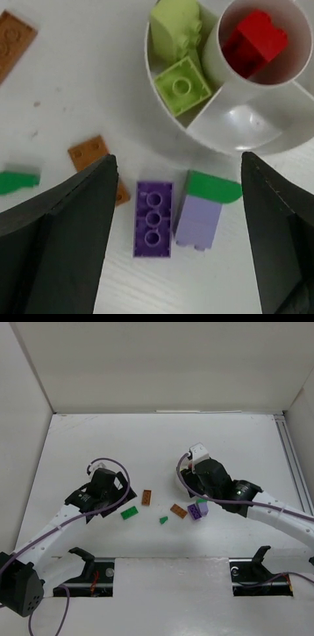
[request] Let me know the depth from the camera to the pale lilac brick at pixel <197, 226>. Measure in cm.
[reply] 28.4cm.
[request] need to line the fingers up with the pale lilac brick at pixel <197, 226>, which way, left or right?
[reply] Right.
